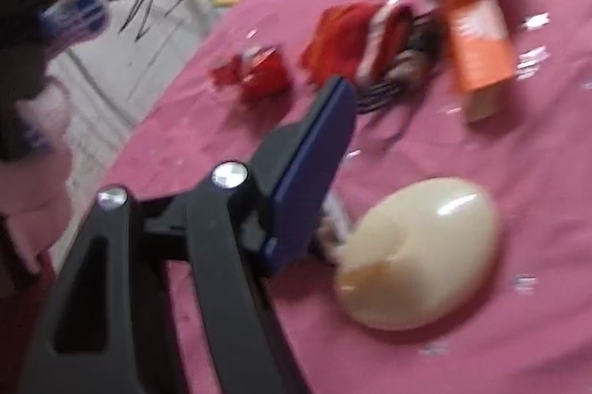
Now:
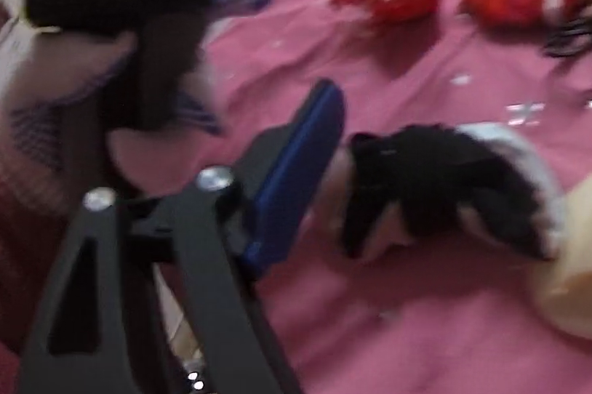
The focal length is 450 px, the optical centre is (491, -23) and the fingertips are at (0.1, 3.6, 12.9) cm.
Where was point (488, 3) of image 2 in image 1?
[321, 74]
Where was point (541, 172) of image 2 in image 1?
[327, 201]
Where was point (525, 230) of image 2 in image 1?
[313, 241]
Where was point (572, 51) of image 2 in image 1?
[380, 107]
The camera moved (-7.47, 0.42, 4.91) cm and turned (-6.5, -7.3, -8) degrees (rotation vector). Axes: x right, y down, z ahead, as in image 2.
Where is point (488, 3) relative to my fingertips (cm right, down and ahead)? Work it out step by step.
Same point in image 1: (321, 74)
Lens distortion: too large to triangulate
Depth: about 22.8 cm
Right of the camera = (x - centre x) * depth / focal length = (488 - 491) * 22.8 / 450 = -0.2 cm
Down from the camera = (y - centre y) * depth / focal length = (3 - (-23)) * 22.8 / 450 = 1.3 cm
Offset = (right, down, depth) - fingertips = (-0.2, 1.3, 22.8) - (0.1, 3.6, 12.9) = (-0.3, -2.3, 9.9) cm
Between the fingers? no
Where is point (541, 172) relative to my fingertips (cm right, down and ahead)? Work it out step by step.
Same point in image 1: (327, 201)
Lens distortion: too large to triangulate
Depth: about 13.4 cm
Right of the camera: about 1.6 cm
Down from the camera: about 6.3 cm
Offset = (right, down, depth) - fingertips = (1.6, 6.3, 13.4) - (0.1, 3.6, 12.9) = (1.5, 2.7, 0.5) cm
Between the fingers? no
